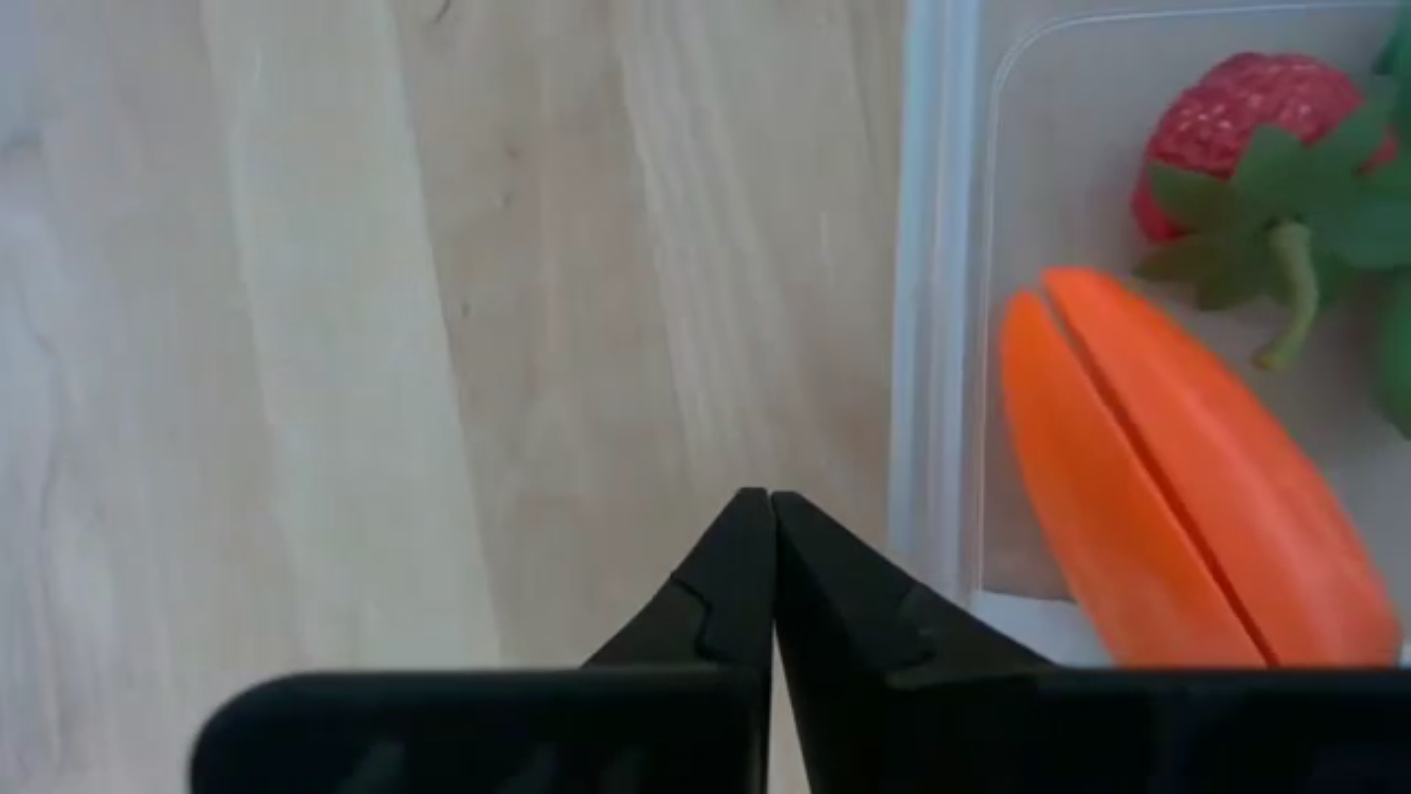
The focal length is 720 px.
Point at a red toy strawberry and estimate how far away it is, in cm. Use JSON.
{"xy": [1271, 140], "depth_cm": 10.7}
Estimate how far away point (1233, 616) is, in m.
0.10
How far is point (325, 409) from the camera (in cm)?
16.1
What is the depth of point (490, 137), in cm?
15.4
